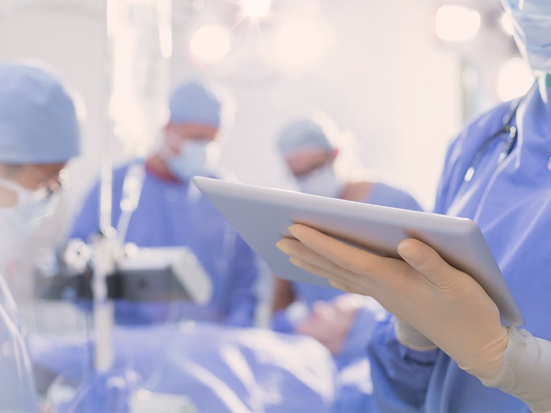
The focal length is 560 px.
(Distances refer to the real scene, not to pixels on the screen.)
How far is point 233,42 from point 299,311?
2142 mm

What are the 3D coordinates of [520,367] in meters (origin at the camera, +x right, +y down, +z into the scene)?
(0.32, 0.21, 0.73)

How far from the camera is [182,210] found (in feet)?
8.39

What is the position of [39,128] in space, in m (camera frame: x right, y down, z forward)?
(-0.47, -0.15, 1.11)

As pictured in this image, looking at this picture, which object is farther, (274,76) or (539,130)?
(274,76)

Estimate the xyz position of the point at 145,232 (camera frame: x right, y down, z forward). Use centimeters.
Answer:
(-57, 11, 247)

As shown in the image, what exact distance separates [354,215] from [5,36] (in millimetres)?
1894

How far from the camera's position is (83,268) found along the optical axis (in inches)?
55.7

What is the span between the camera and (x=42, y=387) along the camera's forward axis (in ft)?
3.82

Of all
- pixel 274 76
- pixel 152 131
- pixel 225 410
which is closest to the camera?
pixel 225 410

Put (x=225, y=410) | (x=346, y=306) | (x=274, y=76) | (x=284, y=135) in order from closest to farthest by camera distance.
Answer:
(x=225, y=410)
(x=346, y=306)
(x=284, y=135)
(x=274, y=76)

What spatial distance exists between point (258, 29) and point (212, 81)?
674mm

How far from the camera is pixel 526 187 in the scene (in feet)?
3.03

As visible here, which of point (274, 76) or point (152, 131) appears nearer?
point (152, 131)

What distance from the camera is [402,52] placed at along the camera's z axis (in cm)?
431

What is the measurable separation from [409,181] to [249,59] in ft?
5.01

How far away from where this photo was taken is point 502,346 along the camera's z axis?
730 millimetres

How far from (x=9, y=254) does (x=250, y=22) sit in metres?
2.79

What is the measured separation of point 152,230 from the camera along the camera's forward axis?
2.49 meters

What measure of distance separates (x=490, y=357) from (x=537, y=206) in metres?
0.27

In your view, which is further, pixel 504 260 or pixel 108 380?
pixel 108 380

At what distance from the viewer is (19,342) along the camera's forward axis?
100 cm

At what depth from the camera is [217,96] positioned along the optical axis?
269 centimetres
